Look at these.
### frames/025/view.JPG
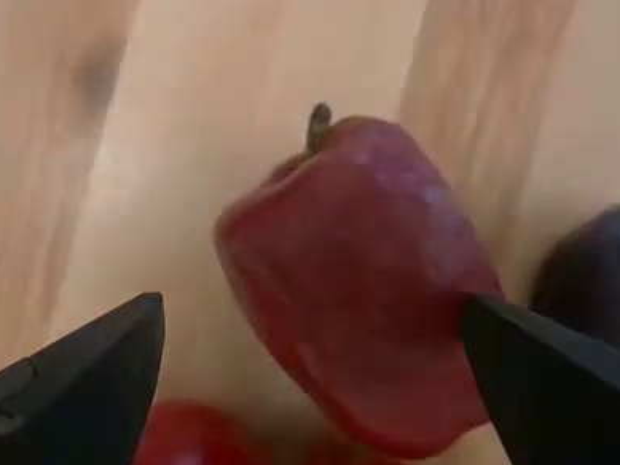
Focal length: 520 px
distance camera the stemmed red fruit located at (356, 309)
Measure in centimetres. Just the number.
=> 11.2
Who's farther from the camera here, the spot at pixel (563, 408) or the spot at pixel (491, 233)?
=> spot at pixel (491, 233)
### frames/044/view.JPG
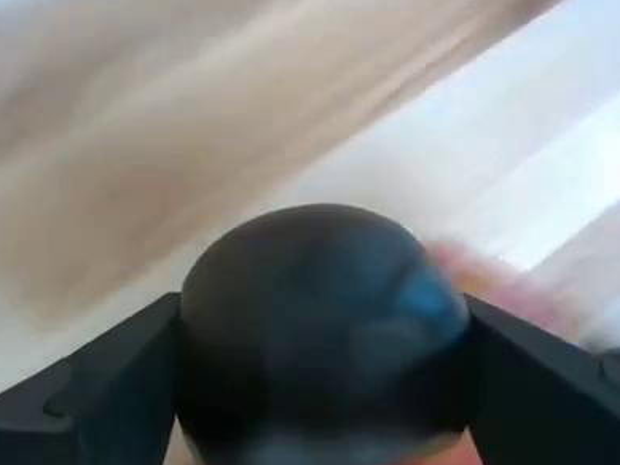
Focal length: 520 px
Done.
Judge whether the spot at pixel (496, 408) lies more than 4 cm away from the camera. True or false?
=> true
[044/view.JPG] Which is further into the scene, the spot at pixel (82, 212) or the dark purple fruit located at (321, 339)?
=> spot at pixel (82, 212)
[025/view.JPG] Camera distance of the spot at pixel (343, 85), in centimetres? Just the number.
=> 16.3
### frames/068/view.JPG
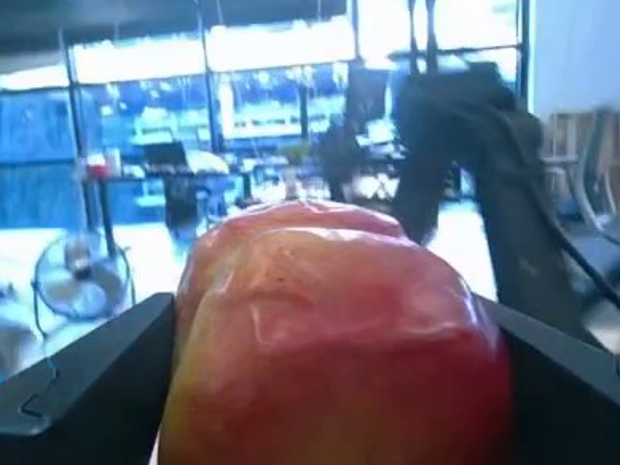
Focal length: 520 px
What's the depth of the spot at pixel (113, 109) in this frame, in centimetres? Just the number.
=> 421.5
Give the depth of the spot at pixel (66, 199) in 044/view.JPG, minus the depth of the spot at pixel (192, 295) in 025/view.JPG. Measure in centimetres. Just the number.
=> -3.1
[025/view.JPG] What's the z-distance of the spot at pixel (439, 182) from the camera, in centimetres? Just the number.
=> 11.6
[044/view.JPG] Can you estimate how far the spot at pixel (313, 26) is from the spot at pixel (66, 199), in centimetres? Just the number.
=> 8.3
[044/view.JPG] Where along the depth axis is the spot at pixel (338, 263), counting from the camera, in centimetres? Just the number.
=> 8.6
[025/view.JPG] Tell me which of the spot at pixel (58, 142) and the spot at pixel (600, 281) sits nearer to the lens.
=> spot at pixel (600, 281)
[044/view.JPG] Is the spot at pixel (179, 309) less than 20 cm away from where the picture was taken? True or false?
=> true
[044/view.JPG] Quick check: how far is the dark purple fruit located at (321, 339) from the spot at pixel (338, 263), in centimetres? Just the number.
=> 1.3
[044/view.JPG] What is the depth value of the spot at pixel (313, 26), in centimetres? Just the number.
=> 14.6
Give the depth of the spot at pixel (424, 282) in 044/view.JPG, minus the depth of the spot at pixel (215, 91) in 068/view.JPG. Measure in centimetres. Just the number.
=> -405.9
